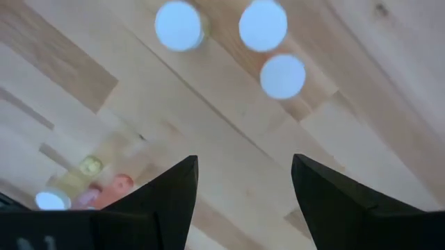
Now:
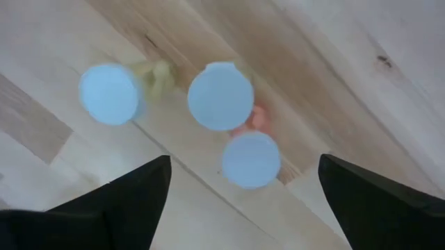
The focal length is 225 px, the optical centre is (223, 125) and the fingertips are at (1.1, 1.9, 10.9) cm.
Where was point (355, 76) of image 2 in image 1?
[357, 22]
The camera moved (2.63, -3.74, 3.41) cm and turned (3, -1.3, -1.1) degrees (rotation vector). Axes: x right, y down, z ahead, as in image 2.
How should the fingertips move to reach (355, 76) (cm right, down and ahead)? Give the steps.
Same point in image 1: (357, 22)
Lens distortion: small
Corrected for the turn = (357, 22) rotated by (-3, 1.3, 1.1) degrees = (363, 37)
Disparity in y = 37 - 76 = -39 px
Pixels from centre = 37 - 125 = -88 px
Depth = (focal length * move down - pixels from centre * move ahead) / disparity = (225 * (-3.74) - (-88) * 3.41) / (-39) = (-841.5 - (-300.08)) / (-39) = -541.42 / (-39) = 13.9 cm
Right of the camera = (x - centre x) * depth / focal length = (355 - 223) * 13.9 / 225 = 8.2 cm
Down from the camera = (y - centre y) * depth / focal length = (76 - 125) * 13.9 / 225 = -3.0 cm
Offset = (right, down, depth) - fingertips = (8.2, -3.0, 13.9) - (1.1, 1.9, 10.9) = (7.1, -4.9, 3.0) cm
Between the fingers? no
